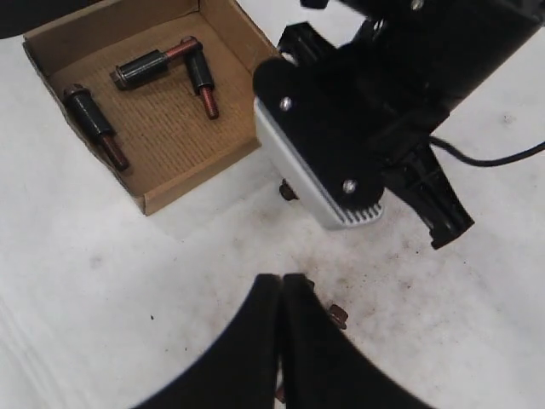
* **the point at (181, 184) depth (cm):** 29.6
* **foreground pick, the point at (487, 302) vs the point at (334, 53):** point at (334, 53)
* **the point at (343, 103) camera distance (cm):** 18.9
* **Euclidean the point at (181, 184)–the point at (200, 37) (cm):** 15.9
